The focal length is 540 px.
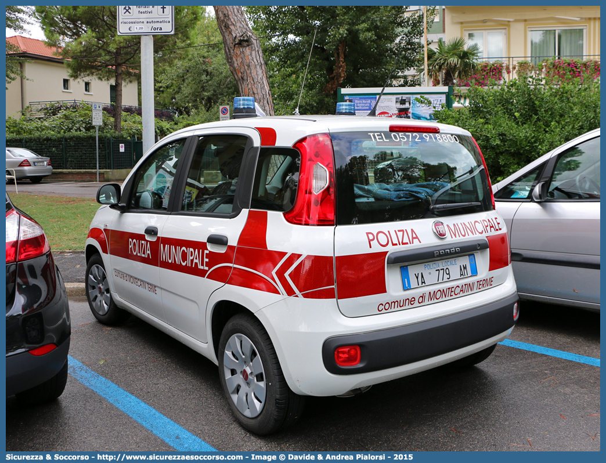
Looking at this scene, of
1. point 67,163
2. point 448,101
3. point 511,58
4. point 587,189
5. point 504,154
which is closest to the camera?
point 587,189

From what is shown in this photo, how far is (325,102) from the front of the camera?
80.0ft

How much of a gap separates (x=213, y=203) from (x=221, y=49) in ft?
175

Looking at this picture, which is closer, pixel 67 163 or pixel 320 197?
pixel 320 197

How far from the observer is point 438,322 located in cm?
284

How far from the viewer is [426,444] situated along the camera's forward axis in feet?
9.41

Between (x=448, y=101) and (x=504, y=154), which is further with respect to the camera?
(x=448, y=101)

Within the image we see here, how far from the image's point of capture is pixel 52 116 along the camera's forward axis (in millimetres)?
34906

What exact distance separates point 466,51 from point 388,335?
854 inches

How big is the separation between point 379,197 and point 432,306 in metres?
0.64

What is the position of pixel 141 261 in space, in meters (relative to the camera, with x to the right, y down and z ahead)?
(-1.19, 0.22, 4.00)

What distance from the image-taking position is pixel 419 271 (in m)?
2.85

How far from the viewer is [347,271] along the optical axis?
103 inches

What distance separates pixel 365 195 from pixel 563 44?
907 inches

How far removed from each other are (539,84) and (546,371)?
4.50 metres

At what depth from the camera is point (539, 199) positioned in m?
4.48

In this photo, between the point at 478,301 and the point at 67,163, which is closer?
the point at 478,301

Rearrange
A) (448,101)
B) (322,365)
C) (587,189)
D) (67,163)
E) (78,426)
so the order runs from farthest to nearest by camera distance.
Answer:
(67,163)
(448,101)
(587,189)
(78,426)
(322,365)

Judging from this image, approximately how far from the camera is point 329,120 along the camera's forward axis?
292 cm

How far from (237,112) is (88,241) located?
6.67 ft

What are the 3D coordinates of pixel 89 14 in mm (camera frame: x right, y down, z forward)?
(-10776, -10952, 27531)

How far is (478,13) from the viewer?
2216 cm

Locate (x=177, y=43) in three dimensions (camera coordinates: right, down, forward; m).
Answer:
(-6.78, -10.16, 29.39)
